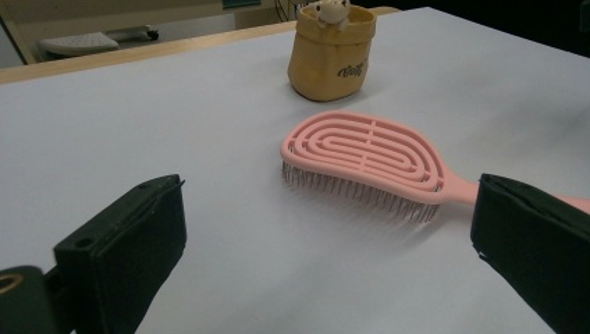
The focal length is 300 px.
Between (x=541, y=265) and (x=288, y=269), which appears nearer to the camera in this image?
(x=541, y=265)

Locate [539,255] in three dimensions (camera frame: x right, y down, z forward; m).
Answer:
(0.055, 0.020, 0.068)

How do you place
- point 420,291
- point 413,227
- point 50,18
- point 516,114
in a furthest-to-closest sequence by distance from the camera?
point 50,18 → point 516,114 → point 413,227 → point 420,291

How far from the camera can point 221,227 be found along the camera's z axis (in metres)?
0.193

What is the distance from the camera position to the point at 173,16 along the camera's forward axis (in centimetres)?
133.5

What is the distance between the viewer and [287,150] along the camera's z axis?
206 millimetres

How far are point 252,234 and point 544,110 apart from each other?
357mm

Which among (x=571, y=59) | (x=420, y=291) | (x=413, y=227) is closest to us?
(x=420, y=291)

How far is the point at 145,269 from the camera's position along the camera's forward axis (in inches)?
2.77

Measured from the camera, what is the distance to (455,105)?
33.3 centimetres

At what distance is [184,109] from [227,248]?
0.542 feet

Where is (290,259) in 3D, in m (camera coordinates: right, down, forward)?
(-0.003, 0.055, 0.180)

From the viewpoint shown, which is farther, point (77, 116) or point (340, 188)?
point (77, 116)

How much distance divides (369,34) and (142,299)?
11.49 inches

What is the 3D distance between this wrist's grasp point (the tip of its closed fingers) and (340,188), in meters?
0.109

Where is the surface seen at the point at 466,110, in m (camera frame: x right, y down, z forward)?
(0.186, -0.061, 0.326)

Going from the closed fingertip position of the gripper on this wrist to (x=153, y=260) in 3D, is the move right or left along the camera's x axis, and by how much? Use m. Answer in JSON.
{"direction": "left", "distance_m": 0.044}

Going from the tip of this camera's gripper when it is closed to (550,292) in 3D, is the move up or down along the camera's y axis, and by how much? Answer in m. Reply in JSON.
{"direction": "down", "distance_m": 0.021}

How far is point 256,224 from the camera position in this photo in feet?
0.645

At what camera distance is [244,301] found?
15.9 centimetres

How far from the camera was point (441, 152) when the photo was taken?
0.267 meters

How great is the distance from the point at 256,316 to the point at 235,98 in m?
0.222

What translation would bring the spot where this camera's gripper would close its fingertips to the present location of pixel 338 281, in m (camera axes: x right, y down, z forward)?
(0.015, 0.058, 0.058)

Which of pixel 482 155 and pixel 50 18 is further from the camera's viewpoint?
pixel 50 18

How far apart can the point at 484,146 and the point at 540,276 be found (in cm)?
24.5

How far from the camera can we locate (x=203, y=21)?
6.894ft

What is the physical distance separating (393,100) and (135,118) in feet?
0.855
